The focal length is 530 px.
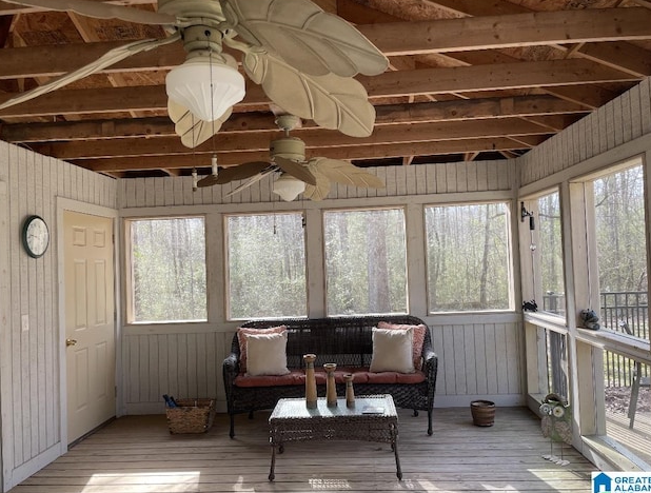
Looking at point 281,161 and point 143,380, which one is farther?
point 143,380

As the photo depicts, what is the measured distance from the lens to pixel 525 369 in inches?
223

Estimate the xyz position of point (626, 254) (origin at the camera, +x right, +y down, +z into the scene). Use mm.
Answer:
(2071, 54, 3662)

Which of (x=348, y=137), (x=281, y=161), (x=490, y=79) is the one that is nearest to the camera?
(x=281, y=161)

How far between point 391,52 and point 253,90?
3.60ft

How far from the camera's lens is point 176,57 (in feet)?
9.50

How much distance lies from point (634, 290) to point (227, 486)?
313 centimetres

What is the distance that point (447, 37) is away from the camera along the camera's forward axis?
273cm

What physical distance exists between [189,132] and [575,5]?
2.28 metres

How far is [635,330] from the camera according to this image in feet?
11.9

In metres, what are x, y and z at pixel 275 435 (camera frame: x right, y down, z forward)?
(-0.37, 1.39, 3.91)

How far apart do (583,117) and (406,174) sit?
2.09m

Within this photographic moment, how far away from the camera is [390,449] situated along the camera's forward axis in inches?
175

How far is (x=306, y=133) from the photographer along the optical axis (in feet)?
16.0

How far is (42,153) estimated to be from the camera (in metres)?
4.89

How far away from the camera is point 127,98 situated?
141 inches

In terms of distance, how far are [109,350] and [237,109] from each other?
3143 millimetres

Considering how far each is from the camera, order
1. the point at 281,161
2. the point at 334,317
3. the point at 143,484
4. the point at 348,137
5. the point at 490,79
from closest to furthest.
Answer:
the point at 281,161, the point at 490,79, the point at 143,484, the point at 348,137, the point at 334,317

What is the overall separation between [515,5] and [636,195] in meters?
1.52

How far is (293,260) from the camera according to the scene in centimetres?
595

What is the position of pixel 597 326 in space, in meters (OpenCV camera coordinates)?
(2.08, 0.61, 4.07)

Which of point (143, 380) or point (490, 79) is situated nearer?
point (490, 79)
